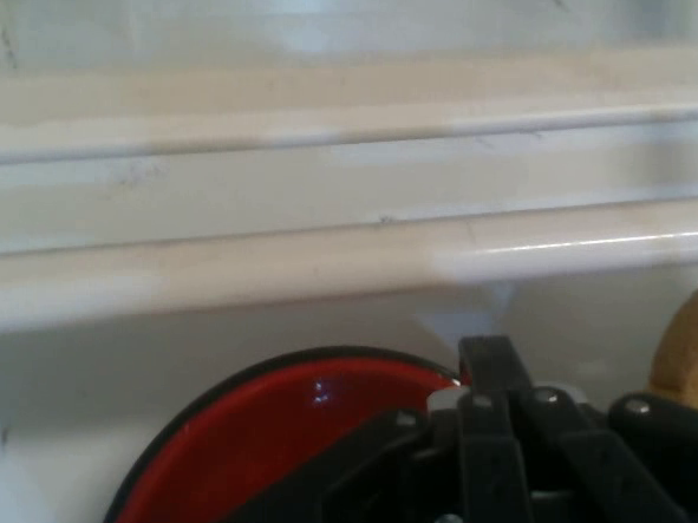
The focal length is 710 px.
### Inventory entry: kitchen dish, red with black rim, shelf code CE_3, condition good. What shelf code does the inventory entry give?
The shelf code is CE_3.

### Range to the red plate at [278, 448]? No need to be exact.
0.25 m from the camera.

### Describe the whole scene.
A black gripper reaches in from the bottom of the view, over a glossy red dish with a black rim. Behind it are pale horizontal bands with cream-coloured raised edges and a few scuff marks. Part of a tan, rounded object shows at the right edge.

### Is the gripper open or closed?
It looks closed

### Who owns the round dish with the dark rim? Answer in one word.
Unknown

